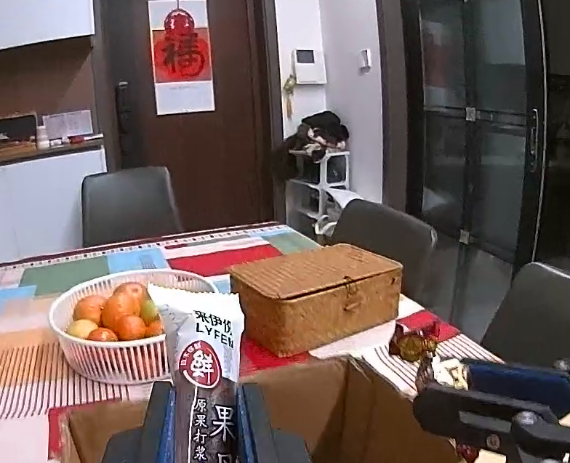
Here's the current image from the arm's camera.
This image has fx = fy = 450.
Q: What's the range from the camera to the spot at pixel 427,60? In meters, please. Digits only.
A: 1.84
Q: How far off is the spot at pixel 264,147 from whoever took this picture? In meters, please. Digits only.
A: 2.60
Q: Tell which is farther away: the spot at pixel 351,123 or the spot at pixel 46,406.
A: spot at pixel 351,123
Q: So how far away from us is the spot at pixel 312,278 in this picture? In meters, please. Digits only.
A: 0.66
